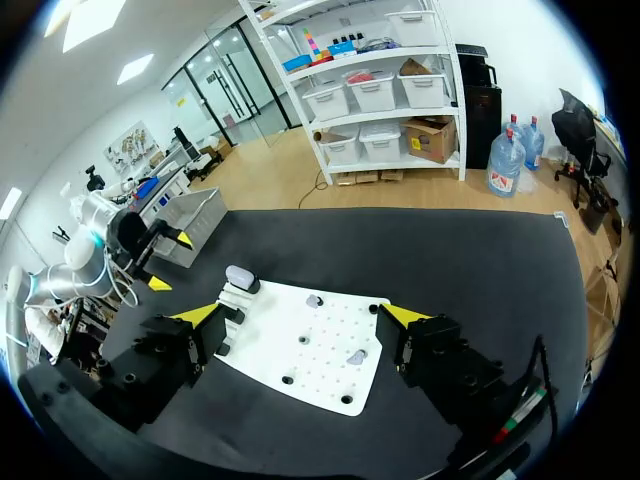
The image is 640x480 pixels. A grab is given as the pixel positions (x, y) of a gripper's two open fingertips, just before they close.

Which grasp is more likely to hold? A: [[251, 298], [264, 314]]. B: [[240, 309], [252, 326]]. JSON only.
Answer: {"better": "B", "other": "misses"}

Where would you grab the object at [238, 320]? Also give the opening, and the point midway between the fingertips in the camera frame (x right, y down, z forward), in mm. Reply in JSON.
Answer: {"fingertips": [[229, 332], [257, 307]], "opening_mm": 65, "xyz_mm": [-102, 138, 304]}

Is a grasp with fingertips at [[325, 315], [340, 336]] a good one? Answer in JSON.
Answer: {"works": false, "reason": "misses"}

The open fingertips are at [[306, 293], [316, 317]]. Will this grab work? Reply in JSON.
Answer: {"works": true}

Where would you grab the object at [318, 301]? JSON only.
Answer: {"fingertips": [[301, 308], [330, 296]]}

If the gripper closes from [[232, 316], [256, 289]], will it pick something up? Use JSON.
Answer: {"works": false, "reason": "finger_hits_object"}

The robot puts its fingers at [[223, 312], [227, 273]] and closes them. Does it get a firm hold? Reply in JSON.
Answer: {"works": false, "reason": "misses"}

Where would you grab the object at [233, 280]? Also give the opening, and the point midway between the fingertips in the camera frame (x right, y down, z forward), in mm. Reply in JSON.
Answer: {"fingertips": [[239, 295], [253, 271]], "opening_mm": 49, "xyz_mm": [-103, 85, 340]}

